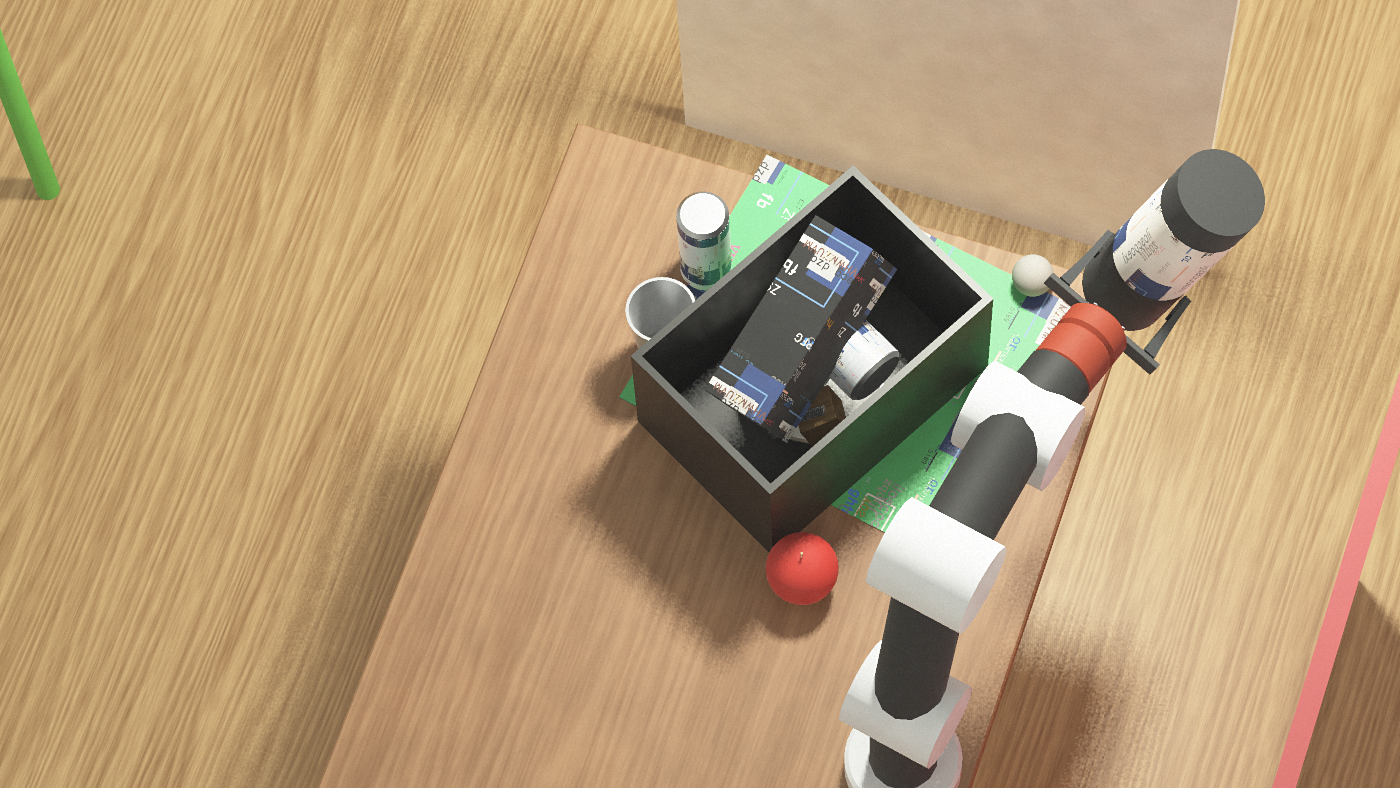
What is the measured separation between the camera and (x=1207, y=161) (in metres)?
4.157

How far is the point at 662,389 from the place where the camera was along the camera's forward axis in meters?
4.381

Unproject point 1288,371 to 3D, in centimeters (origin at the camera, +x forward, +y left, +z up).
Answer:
(522.8, -68.6, 2.6)

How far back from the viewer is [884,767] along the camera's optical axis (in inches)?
169.66

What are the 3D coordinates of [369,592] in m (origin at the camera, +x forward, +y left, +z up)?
(5.155, 0.380, -0.228)

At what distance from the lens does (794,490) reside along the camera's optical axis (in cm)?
437.9

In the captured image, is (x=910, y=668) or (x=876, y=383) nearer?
(x=910, y=668)

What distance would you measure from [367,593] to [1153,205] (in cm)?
132.2

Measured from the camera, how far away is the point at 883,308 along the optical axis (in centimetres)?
458.3

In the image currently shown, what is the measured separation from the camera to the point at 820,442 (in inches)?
171.20

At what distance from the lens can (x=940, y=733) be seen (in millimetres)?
4171

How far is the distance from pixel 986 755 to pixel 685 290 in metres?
0.836

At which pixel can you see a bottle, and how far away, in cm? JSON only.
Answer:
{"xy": [1175, 238], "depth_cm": 416.6}

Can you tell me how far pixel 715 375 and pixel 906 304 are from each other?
30.0 cm

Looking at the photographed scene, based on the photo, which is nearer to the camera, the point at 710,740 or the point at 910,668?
the point at 910,668

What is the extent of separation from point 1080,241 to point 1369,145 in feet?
1.208

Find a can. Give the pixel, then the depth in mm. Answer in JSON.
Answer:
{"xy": [703, 239], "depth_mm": 4480}

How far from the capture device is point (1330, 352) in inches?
206.14
